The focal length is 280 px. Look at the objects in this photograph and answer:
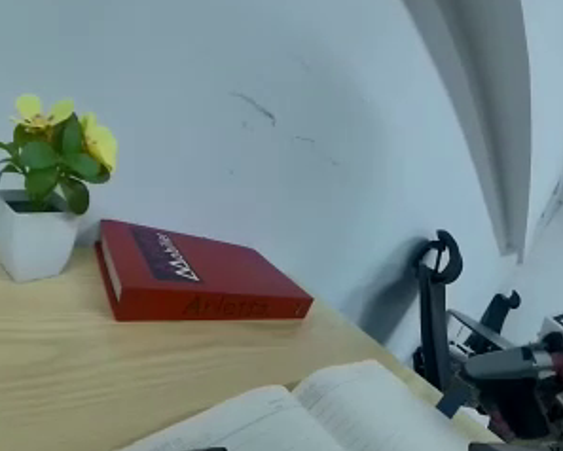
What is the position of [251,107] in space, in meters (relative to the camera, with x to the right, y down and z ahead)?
(-0.046, -0.168, 0.421)

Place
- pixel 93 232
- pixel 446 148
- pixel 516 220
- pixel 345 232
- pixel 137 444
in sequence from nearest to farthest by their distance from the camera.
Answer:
pixel 137 444 → pixel 93 232 → pixel 345 232 → pixel 446 148 → pixel 516 220

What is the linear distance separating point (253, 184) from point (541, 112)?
1.00 meters

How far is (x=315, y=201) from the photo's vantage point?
561mm

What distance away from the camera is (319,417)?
0.18 m

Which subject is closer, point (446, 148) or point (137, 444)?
point (137, 444)

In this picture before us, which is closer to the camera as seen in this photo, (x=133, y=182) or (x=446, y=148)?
(x=133, y=182)

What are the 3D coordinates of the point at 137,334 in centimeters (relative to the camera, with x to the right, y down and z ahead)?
(-12.7, 8.6, 23.2)

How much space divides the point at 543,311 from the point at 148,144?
3383 millimetres

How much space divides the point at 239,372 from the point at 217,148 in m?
0.30

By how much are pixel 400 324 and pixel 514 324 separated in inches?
88.77

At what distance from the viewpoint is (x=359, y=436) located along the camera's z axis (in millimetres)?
169

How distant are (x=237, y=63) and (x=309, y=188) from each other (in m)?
0.24

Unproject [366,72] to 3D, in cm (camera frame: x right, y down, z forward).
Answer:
(14.1, -28.6, 50.8)

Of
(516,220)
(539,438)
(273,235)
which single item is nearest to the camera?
(539,438)

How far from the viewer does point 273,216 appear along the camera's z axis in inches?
20.36

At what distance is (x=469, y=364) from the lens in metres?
0.23

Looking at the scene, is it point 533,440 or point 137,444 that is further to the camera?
point 533,440

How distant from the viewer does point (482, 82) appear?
71.5cm

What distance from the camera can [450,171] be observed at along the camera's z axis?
2.740 feet

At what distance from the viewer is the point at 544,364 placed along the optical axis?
19.0 cm

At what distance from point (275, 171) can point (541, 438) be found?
517 millimetres

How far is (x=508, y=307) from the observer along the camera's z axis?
218.1 centimetres
